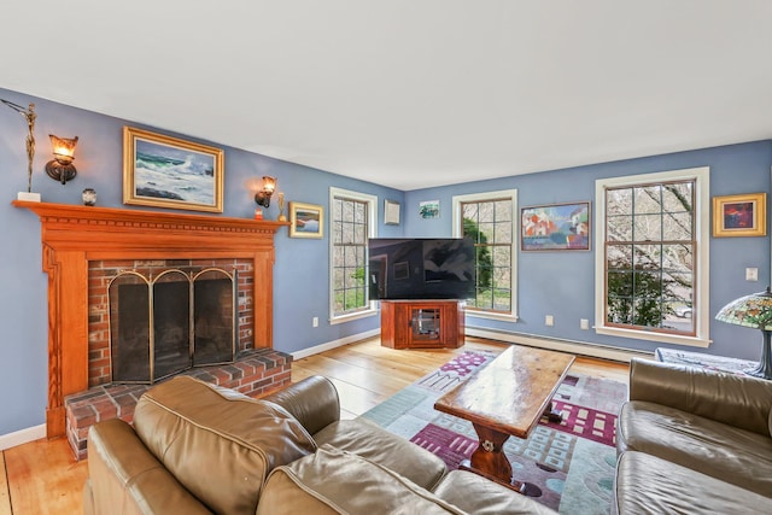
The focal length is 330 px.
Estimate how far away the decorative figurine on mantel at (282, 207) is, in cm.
362.9
